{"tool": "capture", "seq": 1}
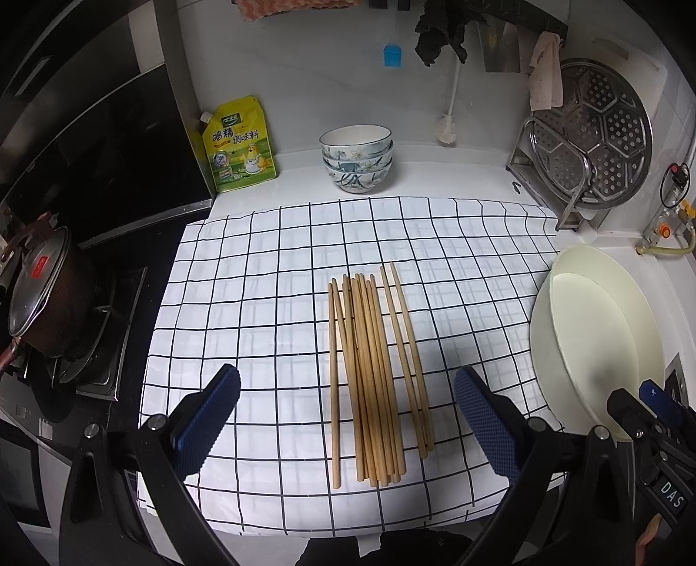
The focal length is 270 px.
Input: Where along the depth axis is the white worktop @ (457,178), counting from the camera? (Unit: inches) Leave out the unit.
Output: 19.0
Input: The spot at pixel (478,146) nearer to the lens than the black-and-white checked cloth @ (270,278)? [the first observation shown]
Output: no
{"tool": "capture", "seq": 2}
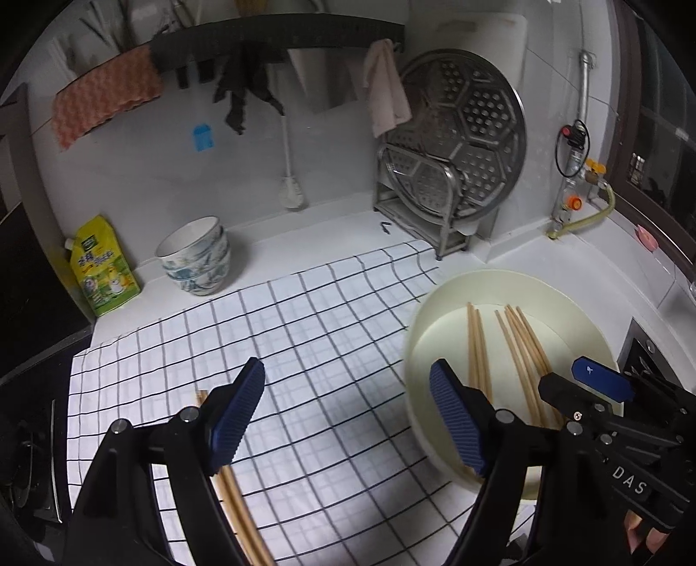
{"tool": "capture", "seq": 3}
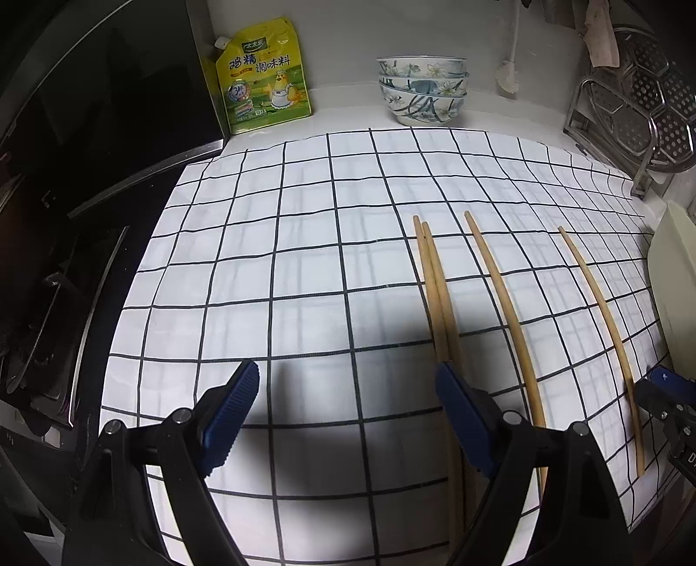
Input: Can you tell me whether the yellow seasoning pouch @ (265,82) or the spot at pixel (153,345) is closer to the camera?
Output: spot at pixel (153,345)
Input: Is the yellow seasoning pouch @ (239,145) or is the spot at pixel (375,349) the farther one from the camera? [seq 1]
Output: yellow seasoning pouch @ (239,145)
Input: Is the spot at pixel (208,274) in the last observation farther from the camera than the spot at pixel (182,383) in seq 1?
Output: no
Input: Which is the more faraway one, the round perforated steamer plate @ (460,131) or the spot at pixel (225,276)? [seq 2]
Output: spot at pixel (225,276)
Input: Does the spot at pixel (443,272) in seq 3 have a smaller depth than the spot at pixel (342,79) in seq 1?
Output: yes
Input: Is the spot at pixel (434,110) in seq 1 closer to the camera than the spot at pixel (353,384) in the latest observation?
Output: no
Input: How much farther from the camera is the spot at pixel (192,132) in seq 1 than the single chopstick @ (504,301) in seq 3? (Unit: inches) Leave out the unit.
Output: 7.6
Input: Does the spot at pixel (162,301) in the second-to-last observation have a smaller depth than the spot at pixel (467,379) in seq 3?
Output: no
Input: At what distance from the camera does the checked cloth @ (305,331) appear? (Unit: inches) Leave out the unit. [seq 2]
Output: 13.8
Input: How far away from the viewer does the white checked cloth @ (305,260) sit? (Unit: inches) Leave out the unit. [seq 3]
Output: 7.1
